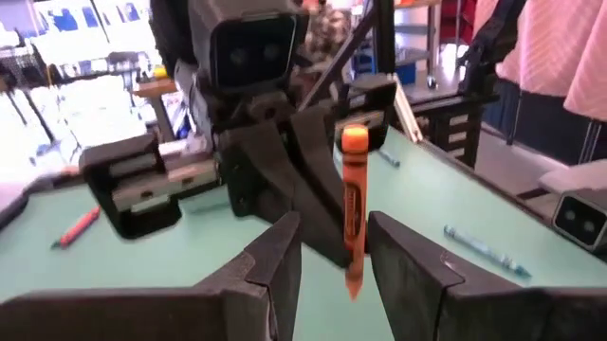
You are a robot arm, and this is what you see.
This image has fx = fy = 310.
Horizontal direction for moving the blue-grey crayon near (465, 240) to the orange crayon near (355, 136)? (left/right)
left
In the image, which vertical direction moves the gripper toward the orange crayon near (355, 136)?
up
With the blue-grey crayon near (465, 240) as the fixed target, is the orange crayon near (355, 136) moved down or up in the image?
down
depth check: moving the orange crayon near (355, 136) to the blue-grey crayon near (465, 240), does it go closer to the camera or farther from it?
farther
